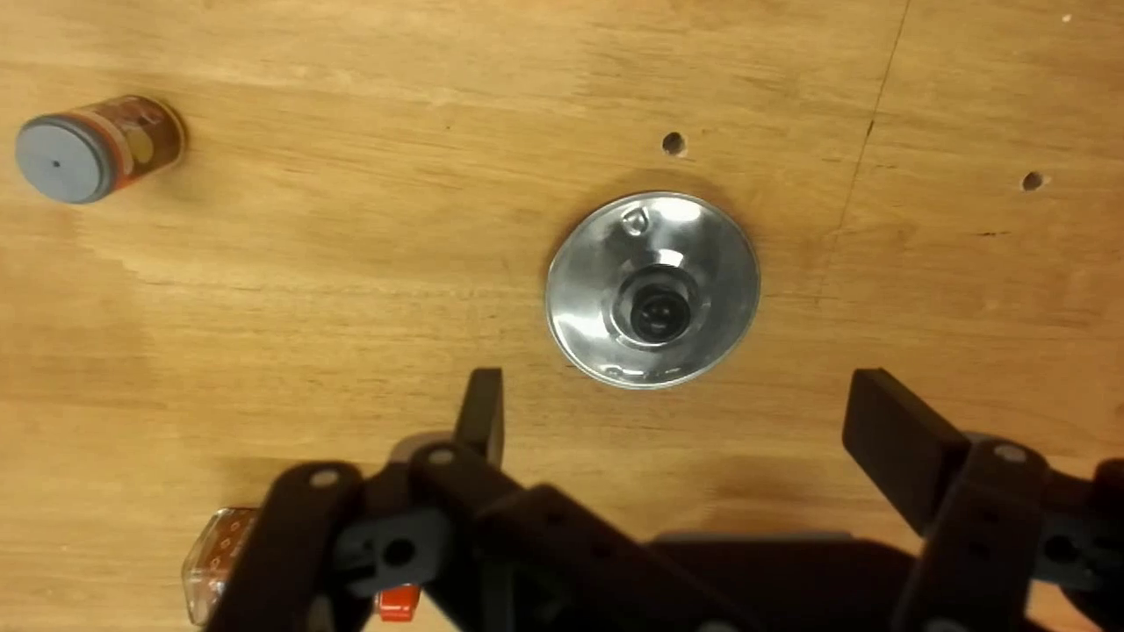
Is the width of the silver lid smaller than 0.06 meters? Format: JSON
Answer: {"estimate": false}
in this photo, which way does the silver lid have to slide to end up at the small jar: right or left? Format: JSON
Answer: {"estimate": "left"}
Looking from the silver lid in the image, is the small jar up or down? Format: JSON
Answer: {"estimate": "up"}
